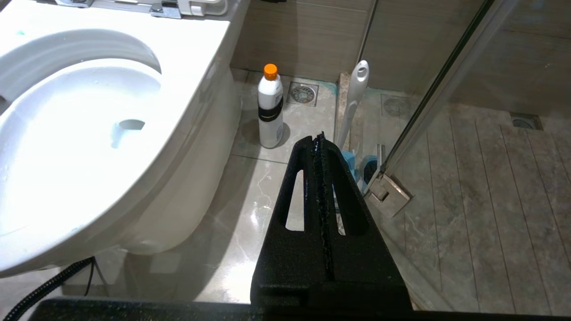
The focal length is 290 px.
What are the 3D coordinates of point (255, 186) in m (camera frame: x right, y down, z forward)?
(-0.079, 0.074, 0.755)

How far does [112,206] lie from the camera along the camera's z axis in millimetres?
328

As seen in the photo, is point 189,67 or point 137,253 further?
point 137,253

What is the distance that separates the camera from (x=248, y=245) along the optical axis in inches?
26.84

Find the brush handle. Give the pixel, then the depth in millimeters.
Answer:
[354, 95], 438 millimeters

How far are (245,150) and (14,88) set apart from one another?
0.482 m

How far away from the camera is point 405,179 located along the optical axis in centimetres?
40.8

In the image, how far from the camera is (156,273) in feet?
2.139

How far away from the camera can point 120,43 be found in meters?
0.522

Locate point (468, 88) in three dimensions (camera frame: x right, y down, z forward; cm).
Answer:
(18.0, -6.8, 28.0)

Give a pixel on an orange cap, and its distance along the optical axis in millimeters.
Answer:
(271, 72), 637 millimeters

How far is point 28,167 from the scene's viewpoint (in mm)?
460

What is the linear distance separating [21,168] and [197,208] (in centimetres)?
33.0

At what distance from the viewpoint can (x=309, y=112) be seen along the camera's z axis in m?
0.894

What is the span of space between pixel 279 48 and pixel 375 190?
1.953 ft

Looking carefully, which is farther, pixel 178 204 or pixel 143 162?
pixel 178 204

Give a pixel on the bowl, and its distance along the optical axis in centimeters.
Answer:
(89, 134), 55.3 centimeters

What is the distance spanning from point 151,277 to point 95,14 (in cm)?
54.7

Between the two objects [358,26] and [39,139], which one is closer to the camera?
[39,139]

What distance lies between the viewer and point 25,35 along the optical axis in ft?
1.584

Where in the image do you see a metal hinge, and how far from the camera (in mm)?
(387, 192), 446 mm
